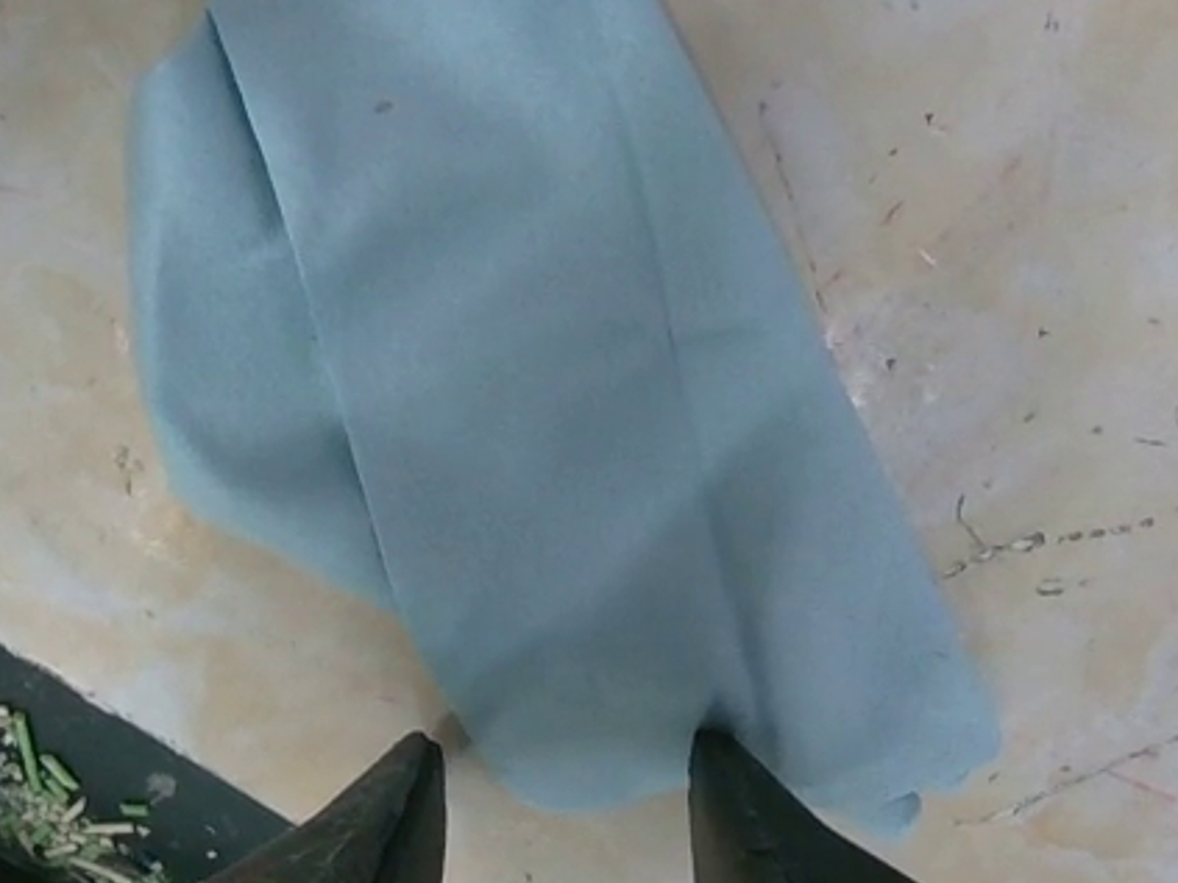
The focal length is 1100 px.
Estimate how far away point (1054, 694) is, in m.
0.155
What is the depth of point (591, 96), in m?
0.119
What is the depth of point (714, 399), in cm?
13.1
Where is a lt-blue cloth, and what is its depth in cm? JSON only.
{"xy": [483, 355], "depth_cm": 12.6}
